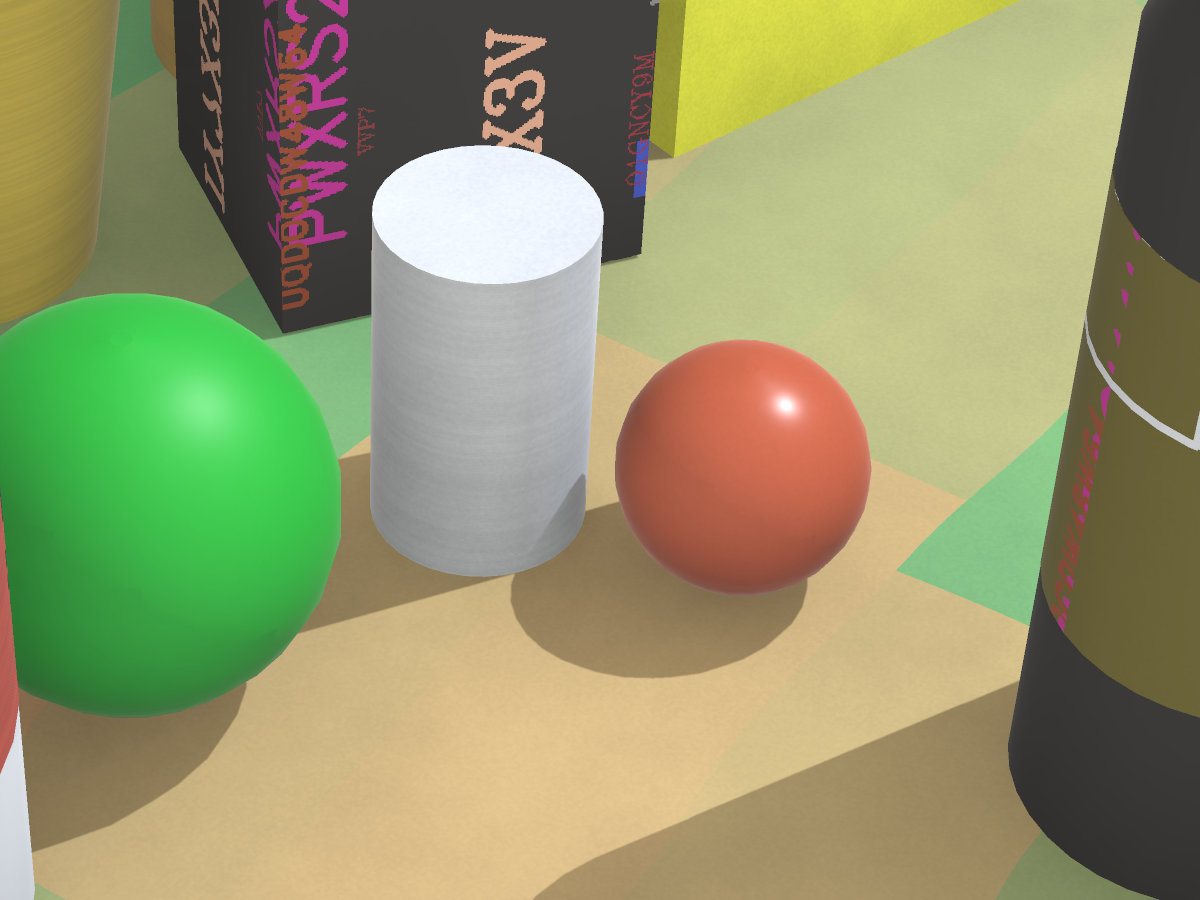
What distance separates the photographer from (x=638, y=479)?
0.55m

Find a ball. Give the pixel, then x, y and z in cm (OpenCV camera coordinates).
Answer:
[742,467], at (2.3, 0.3, 54.2)

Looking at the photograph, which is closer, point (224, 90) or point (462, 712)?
point (462, 712)

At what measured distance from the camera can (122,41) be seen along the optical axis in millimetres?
688

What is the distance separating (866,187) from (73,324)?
202mm

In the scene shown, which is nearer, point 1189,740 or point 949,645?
point 1189,740

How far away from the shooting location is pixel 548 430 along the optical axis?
1.823 ft

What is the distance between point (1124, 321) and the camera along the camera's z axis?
47.1 centimetres

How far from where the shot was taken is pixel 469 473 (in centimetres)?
55.7

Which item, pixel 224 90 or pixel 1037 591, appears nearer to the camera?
pixel 1037 591

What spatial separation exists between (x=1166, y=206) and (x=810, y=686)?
0.432ft

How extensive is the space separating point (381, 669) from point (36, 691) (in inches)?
2.40

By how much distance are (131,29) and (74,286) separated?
8.6 centimetres

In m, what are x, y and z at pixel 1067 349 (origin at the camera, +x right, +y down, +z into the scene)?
(0.087, -0.019, 0.627)

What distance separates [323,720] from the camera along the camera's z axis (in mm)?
544

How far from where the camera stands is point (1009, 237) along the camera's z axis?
65.2 cm

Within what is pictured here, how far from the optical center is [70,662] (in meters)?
0.51

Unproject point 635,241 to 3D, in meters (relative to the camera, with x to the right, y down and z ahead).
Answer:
(0.007, -0.039, 0.639)
